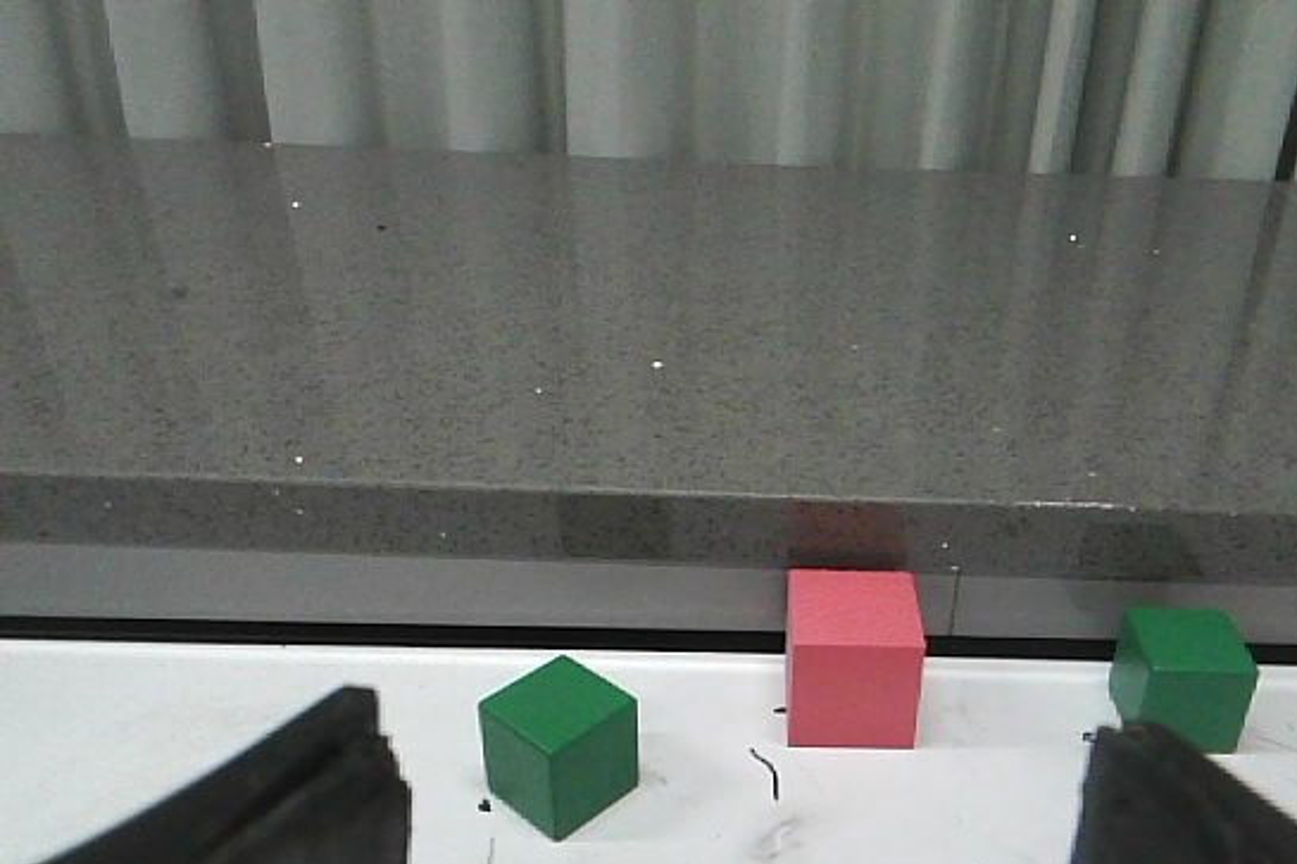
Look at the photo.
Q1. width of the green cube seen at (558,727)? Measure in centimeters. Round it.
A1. About 7 centimeters across.

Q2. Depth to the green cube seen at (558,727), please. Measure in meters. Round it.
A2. It's roughly 0.47 meters from the lens.

